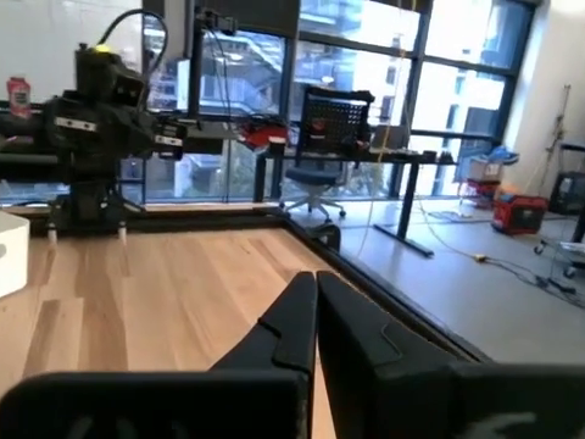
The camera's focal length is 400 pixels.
* **point column 115, row 217 distance from lens:** 2.2 ft.
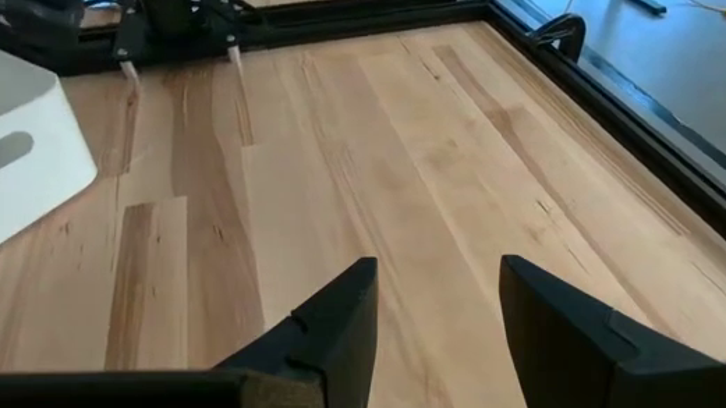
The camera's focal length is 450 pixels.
* **point column 39, row 165 distance from lens:** 1.1 ft.
